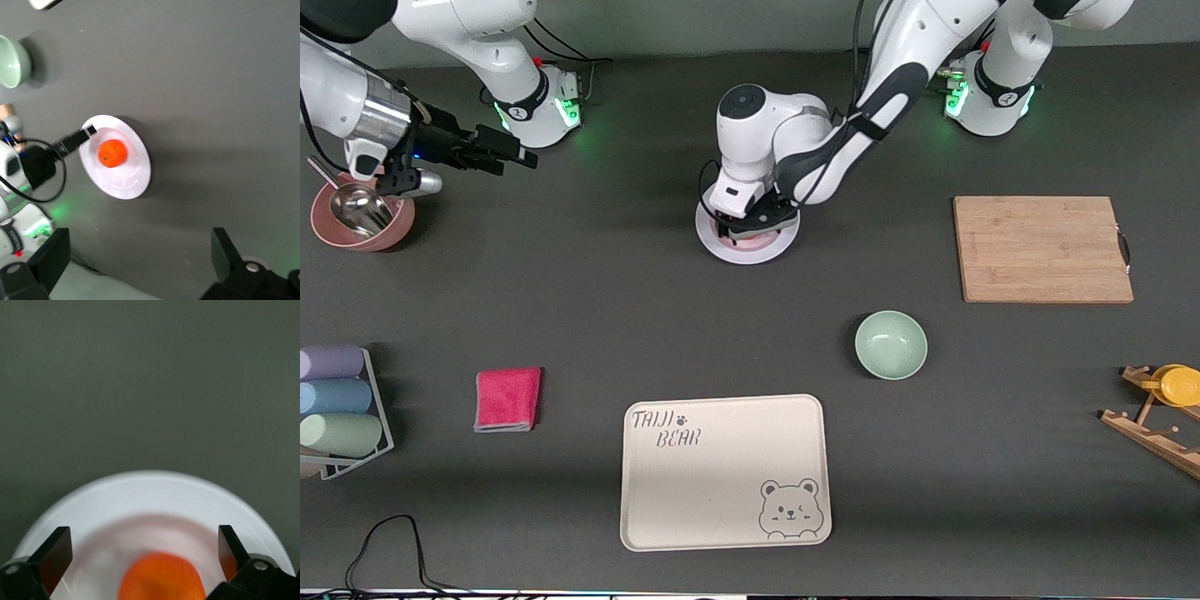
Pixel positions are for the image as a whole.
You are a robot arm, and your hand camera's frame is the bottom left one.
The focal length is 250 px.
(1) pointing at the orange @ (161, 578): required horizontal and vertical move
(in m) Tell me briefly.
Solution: Correction is 0.010 meters right and 0.042 meters down.
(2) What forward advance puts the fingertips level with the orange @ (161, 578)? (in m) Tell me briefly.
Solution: Close to 0.027 meters.
